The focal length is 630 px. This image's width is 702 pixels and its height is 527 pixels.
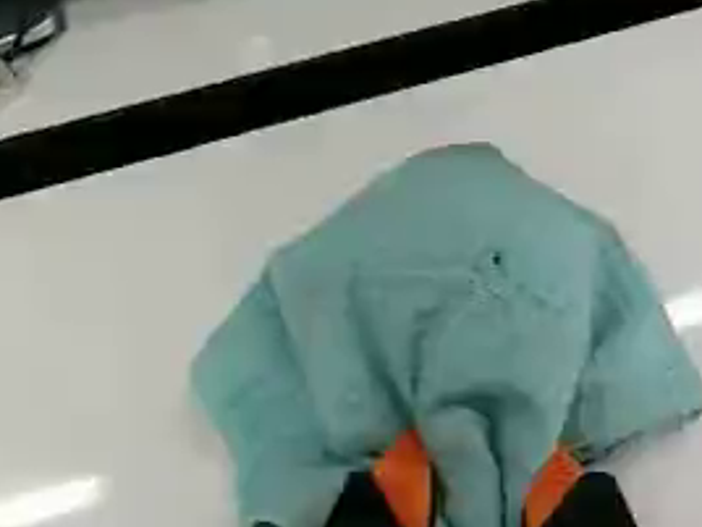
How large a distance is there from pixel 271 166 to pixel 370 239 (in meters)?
0.125

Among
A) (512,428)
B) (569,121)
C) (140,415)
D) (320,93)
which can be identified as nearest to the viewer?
(512,428)

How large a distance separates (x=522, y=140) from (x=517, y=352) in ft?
0.515

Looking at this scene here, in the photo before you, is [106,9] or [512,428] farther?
[106,9]

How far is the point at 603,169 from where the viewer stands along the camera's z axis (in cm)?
25.2

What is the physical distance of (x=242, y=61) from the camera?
307 millimetres

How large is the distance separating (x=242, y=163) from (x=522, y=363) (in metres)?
0.185

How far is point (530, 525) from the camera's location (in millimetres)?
112

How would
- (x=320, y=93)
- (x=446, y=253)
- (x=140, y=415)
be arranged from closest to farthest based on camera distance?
(x=446, y=253) → (x=140, y=415) → (x=320, y=93)

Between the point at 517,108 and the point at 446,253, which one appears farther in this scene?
the point at 517,108

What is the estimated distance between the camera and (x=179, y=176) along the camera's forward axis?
287 millimetres

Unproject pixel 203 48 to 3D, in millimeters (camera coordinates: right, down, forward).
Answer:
(-63, -95, 315)

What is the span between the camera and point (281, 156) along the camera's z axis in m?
0.284

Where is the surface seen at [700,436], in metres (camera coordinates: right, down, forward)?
(0.119, 0.058, 0.191)

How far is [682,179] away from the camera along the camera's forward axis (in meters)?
0.244

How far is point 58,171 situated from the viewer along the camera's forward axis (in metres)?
0.309

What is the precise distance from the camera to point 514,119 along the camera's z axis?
0.894ft

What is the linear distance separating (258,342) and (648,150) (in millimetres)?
178

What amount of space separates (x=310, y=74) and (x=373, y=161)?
5.8 centimetres

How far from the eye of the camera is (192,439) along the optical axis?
0.225 meters

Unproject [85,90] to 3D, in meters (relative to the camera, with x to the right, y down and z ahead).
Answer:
(-0.112, -0.073, 0.311)

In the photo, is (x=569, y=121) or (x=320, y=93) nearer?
(x=569, y=121)

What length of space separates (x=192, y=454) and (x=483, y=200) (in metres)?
0.135
